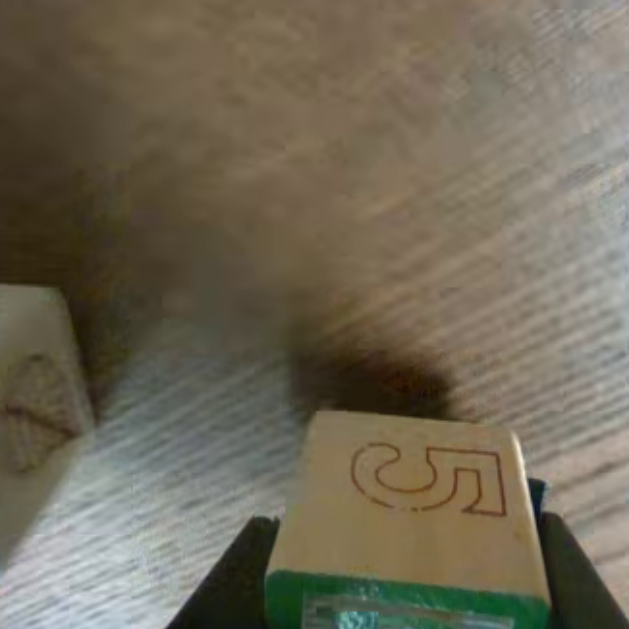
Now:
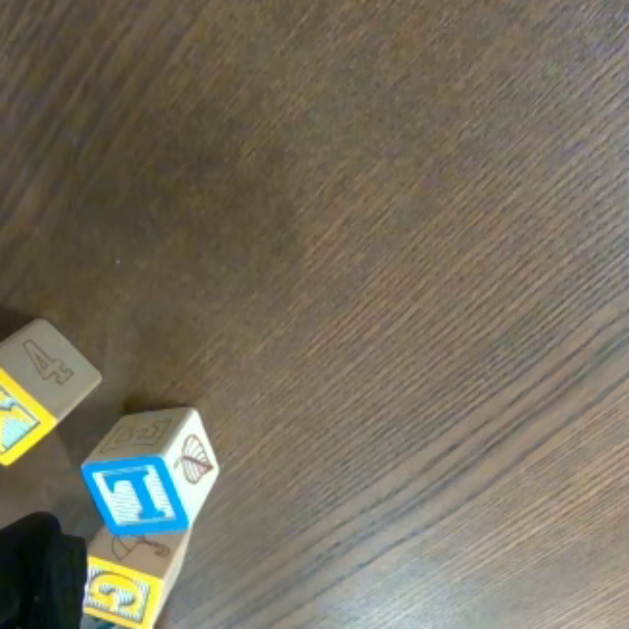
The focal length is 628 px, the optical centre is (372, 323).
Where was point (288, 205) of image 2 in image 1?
out of view
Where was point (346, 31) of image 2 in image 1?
out of view
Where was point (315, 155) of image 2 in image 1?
out of view
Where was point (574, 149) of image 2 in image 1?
out of view
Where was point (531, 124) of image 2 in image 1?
out of view
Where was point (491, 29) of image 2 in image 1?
out of view
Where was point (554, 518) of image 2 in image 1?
out of view
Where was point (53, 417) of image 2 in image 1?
out of view
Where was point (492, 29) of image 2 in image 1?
out of view
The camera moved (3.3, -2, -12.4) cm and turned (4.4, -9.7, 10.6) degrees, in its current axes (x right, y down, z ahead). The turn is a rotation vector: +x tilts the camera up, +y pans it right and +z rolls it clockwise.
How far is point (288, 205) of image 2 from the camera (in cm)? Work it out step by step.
Match in image 1: out of view, so can't triangulate
Estimated depth ≈ 19.4 cm
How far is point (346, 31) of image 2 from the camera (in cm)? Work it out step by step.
Match in image 1: out of view, so can't triangulate
Estimated depth ≈ 17.3 cm
